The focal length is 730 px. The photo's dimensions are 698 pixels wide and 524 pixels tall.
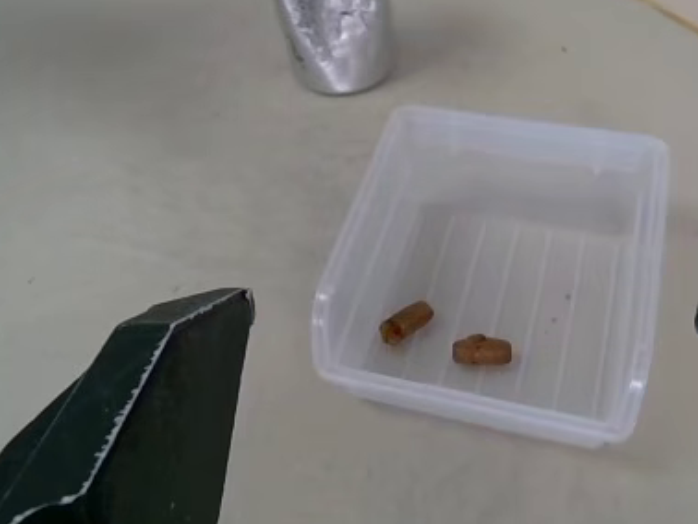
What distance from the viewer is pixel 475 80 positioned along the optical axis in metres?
0.341

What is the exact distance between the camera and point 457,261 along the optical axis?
0.282 metres

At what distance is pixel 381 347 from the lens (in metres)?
0.265

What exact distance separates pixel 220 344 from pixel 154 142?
26.8cm

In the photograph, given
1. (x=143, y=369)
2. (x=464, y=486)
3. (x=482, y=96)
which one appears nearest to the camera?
(x=143, y=369)

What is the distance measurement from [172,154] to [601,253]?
0.192 metres

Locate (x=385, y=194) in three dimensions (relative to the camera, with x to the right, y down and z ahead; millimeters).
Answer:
(14, -26, 279)

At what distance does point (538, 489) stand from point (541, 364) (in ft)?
0.144

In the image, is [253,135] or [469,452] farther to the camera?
[253,135]

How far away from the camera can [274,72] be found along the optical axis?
363mm

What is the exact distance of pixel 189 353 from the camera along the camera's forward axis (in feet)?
0.264

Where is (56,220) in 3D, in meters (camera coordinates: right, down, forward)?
(-0.124, -0.018, 0.321)

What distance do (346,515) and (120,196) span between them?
0.173 meters

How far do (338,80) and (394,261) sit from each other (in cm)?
10.4

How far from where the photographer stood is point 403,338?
0.262m

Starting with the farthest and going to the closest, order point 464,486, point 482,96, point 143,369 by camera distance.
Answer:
point 482,96 → point 464,486 → point 143,369

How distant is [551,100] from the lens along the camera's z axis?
0.326 m

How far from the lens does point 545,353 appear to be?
9.95 inches

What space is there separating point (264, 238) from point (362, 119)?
0.078 m

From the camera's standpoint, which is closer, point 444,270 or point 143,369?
point 143,369

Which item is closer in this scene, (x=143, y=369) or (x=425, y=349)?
(x=143, y=369)

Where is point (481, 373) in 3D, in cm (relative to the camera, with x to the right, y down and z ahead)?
(4.6, 3.9, 25.2)

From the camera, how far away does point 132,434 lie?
0.067 m
